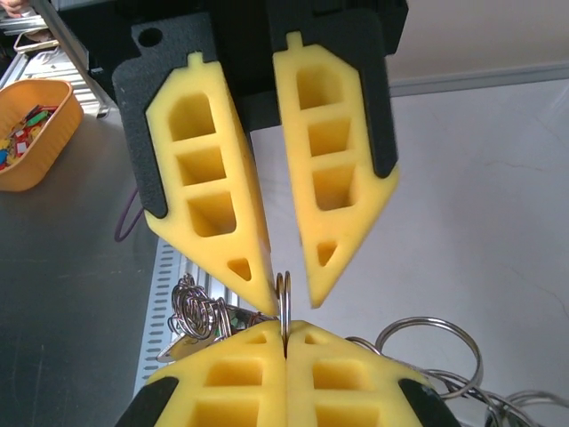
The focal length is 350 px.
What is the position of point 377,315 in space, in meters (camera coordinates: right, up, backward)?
(0.122, -0.131, -0.450)

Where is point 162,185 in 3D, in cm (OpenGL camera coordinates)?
(-2.9, 0.7, -8.4)

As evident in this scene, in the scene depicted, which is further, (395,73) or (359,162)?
(395,73)

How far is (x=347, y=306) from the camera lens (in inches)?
18.09

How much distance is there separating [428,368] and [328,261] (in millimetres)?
399

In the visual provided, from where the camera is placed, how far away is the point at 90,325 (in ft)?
1.572

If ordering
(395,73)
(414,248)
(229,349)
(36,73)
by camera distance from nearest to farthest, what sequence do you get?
(229,349) < (414,248) < (395,73) < (36,73)

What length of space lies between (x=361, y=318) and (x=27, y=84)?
0.778m

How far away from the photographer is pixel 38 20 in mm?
921

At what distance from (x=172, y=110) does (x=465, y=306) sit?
0.466 metres

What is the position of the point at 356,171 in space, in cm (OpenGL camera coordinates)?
(1.8, 1.0, -8.5)

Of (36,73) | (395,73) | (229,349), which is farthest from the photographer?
(36,73)

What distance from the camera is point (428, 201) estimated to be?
1.750 feet

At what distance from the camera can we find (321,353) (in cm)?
7.2

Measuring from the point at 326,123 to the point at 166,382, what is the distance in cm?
6.5

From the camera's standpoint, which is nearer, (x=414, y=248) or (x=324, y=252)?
(x=324, y=252)

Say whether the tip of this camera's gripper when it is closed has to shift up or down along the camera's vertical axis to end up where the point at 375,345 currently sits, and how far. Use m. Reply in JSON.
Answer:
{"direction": "down", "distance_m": 0.127}

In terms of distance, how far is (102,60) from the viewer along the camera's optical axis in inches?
3.93

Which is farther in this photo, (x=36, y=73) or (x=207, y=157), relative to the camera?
(x=36, y=73)

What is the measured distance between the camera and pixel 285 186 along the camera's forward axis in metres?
0.576

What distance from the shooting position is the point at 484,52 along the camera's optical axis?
71.6 cm

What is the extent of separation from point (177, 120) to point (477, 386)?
44.0cm

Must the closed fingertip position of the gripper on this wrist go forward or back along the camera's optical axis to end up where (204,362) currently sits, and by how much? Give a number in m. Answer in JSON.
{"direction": "back", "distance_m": 0.025}

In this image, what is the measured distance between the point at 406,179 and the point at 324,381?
1.746 ft

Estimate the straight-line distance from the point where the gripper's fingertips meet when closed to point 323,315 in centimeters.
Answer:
38.0

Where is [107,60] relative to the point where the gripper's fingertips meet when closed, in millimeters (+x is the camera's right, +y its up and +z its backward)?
(-52, 78, -6)

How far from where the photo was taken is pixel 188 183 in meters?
0.087
